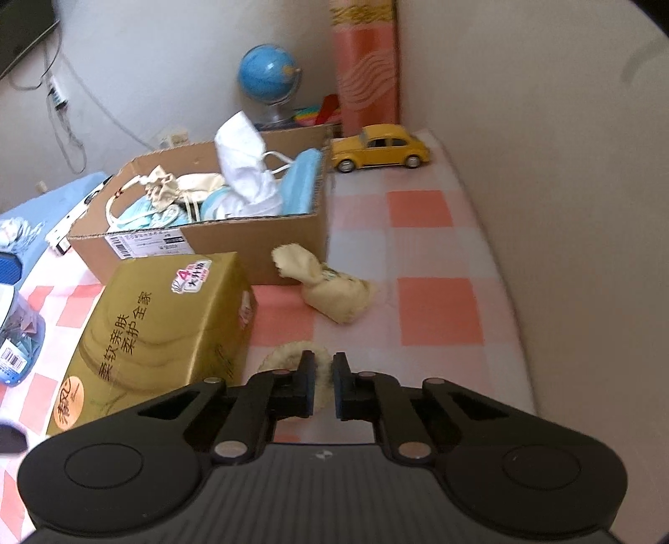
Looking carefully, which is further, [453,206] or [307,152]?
[453,206]

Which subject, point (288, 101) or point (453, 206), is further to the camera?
point (288, 101)

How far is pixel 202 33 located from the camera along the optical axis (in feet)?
2.61

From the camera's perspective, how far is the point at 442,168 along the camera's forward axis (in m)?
0.32

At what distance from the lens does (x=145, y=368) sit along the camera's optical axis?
0.13 meters

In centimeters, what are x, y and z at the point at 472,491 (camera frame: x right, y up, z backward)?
(2.6, -3.5, -4.1)

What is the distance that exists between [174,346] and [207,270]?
0.159 ft

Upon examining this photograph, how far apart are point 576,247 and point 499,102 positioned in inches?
5.47

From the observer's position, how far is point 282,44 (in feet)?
2.81

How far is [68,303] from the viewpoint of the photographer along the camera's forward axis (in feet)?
0.83

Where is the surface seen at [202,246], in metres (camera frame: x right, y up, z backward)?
(-0.082, 0.027, -0.199)

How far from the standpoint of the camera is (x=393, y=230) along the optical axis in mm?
254

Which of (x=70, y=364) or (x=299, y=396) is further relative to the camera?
(x=70, y=364)

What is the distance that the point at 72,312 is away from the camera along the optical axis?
0.794 feet

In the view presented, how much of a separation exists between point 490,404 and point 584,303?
0.313ft

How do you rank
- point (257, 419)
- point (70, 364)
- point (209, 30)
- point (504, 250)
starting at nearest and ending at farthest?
point (257, 419), point (70, 364), point (504, 250), point (209, 30)

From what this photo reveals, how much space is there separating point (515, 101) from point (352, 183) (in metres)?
0.19

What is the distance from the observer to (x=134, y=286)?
163mm

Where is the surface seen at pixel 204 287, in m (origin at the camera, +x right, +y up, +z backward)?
(-0.063, 0.000, -0.156)

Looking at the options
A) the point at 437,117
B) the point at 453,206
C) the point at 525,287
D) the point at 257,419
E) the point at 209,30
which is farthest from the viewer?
the point at 209,30

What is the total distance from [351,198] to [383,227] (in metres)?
0.06

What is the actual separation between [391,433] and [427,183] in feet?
0.94

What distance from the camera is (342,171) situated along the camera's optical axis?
12.97 inches
